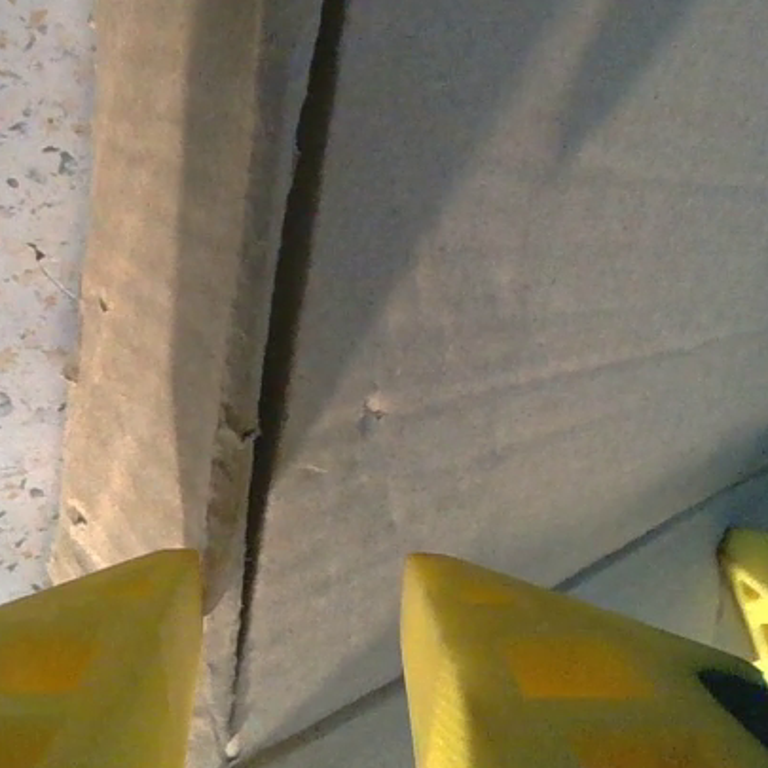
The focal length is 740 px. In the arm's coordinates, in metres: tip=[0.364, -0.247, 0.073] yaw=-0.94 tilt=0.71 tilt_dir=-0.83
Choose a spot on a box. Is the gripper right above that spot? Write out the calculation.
Box: pixel (575, 245)
Where the gripper would land: (229, 531)
Error right in the picture ≈ 0.080 m
Error up in the picture ≈ 0.026 m
Picture right, in the arm's axes = (cos(yaw), sin(yaw)) = (cos(-0.94), sin(-0.94)) = (0.590, -0.808)
Picture up, in the arm's axes = (-sin(yaw), cos(yaw)) = (0.808, 0.590)
Move = error right * picture right + error up * picture up = 0.080 * (0.590, -0.808) + 0.026 * (0.808, 0.590) = (0.068, -0.049) m
Target = tip + move = (0.364, -0.247) + (0.068, -0.049) = (0.432, -0.296) m
Length of the move = sqrt(0.068^2 + (-0.049)^2) = 0.084 m
Lined up (within 0.02 m)? 0.084 >= 0.02, so no
